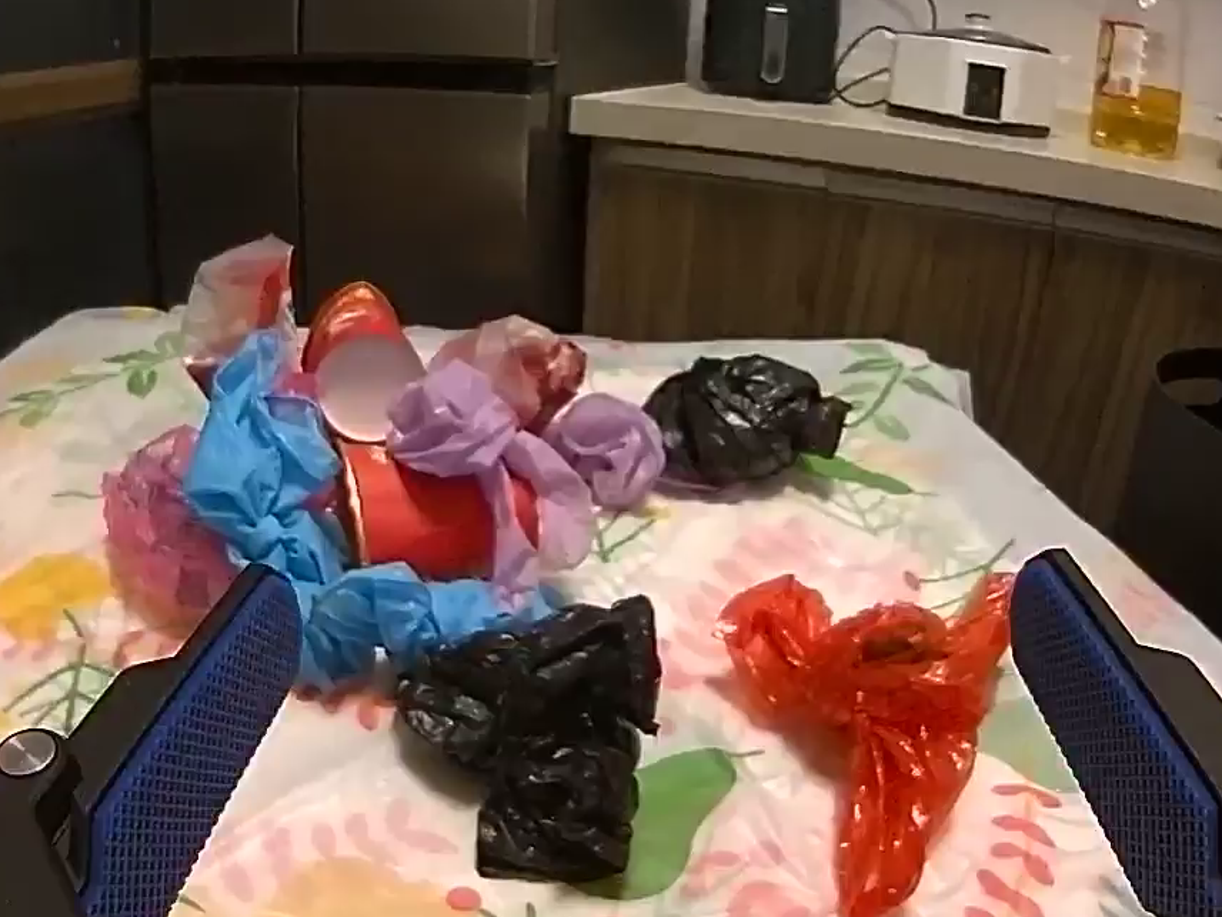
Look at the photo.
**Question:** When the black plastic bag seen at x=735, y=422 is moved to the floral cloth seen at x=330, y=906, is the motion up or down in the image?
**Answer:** down

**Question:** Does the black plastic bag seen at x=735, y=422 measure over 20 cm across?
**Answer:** no

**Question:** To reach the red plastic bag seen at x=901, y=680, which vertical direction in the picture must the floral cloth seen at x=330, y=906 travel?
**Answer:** up

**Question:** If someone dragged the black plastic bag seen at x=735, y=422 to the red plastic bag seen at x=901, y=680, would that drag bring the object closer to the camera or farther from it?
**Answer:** closer

